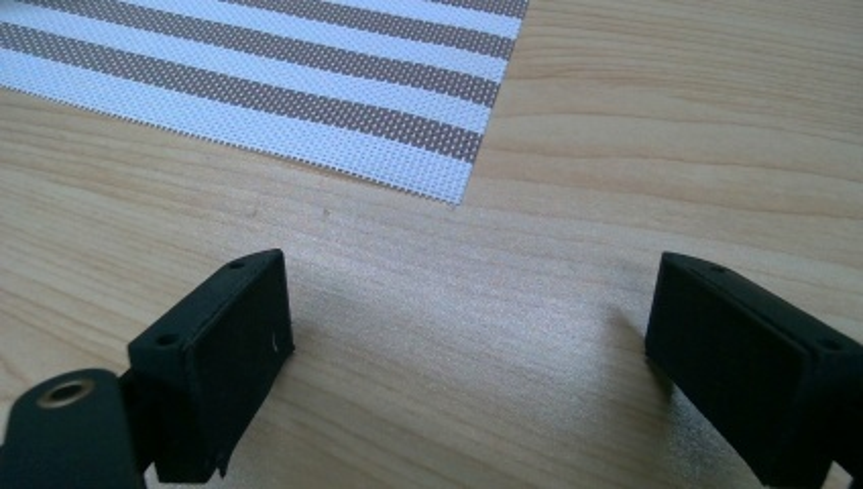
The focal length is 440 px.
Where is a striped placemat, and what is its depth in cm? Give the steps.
Location: (349, 86)
Edges: (66, 101), (491, 101)
Span in pixels = 491 - 66 = 425 px
Actual span: about 13.3 cm
Depth = focal length * actual span / span in pixels = 440 * 13.3 / 425 = 13.8 cm
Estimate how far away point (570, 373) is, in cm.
9.8
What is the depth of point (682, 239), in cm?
11.5
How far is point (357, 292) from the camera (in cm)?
10.7
